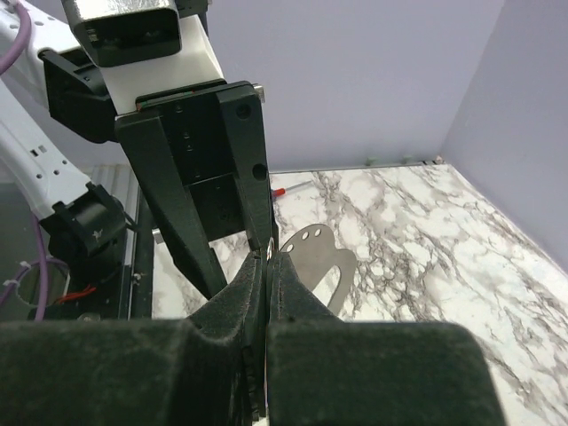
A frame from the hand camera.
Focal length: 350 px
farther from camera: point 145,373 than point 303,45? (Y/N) N
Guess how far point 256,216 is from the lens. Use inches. It's roughly 7.1 inches from the lens.
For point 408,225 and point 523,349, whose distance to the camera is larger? Point 408,225.
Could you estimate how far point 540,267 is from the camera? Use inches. Point 540,267 sits about 24.8 inches away.
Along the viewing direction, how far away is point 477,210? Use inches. It's roughly 29.1 inches from the lens.
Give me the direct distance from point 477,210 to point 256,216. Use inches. 27.7 inches
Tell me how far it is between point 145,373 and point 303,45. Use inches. Just about 28.2 inches.
